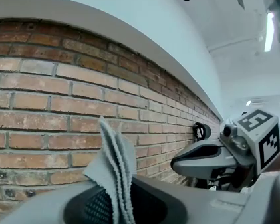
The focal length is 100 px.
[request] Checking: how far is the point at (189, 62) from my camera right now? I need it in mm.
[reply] 626 millimetres.
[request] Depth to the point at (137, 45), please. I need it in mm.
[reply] 417 millimetres.
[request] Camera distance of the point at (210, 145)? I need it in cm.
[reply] 18.0 centimetres.
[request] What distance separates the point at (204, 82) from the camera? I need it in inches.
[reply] 34.1 inches.
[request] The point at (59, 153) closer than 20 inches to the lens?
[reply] Yep.
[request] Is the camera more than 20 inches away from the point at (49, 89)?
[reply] Nope.
